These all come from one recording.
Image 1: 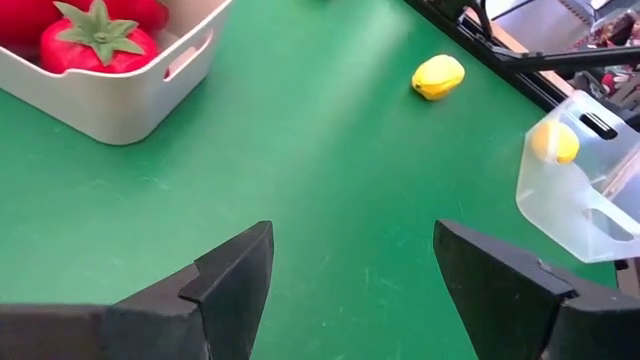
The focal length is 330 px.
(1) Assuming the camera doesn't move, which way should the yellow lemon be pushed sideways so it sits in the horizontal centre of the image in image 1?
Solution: Left
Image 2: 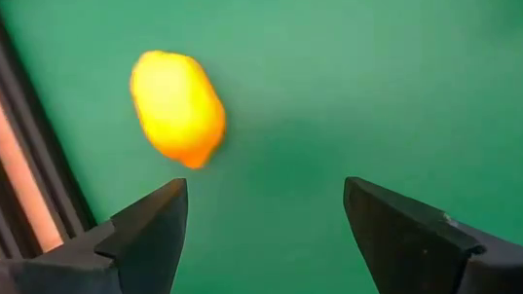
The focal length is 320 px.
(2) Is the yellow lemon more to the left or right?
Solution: Left
